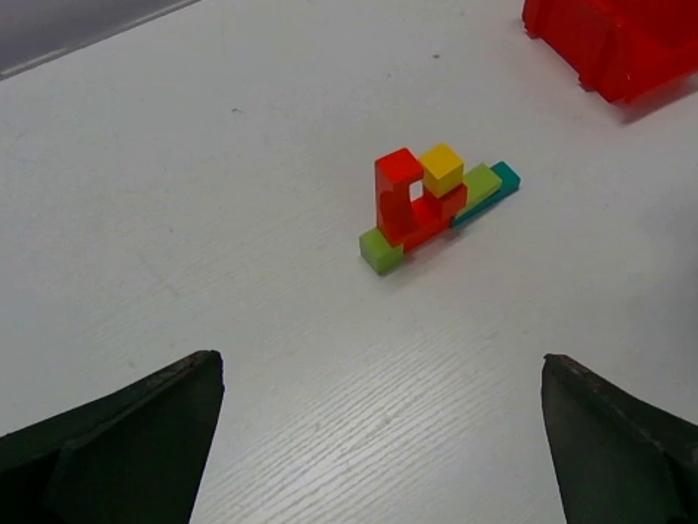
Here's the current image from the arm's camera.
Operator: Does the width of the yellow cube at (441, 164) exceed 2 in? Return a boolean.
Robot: False
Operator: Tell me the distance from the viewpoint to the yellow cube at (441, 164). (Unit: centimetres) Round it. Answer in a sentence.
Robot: From the lens, the yellow cube at (441, 164) is about 41 cm away.
